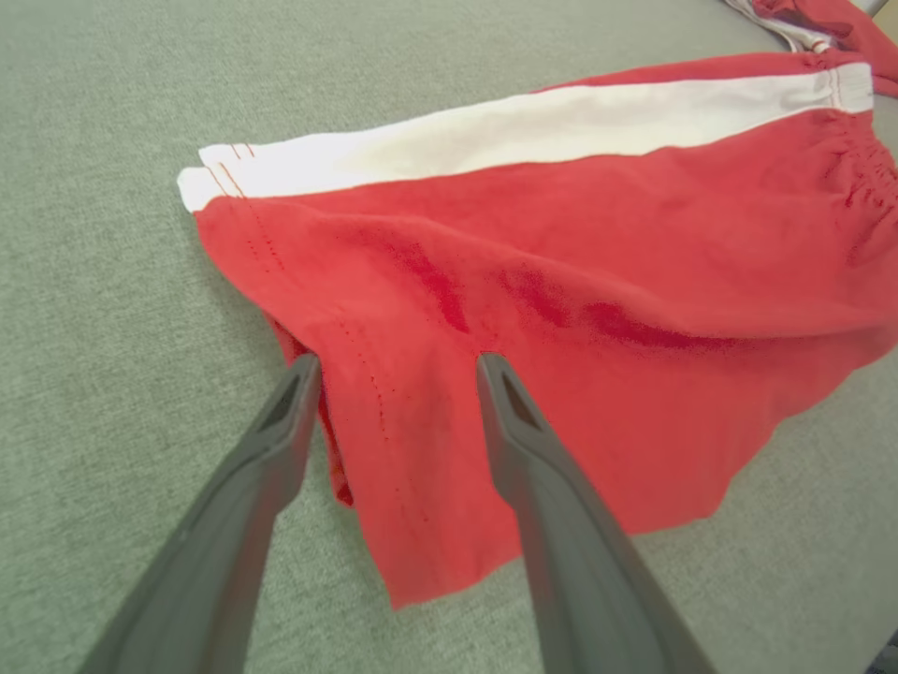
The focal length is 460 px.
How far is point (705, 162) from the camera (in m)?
0.206
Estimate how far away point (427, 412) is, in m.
0.131
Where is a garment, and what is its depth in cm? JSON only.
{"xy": [561, 309], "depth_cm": 16.0}
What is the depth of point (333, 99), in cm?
21.0
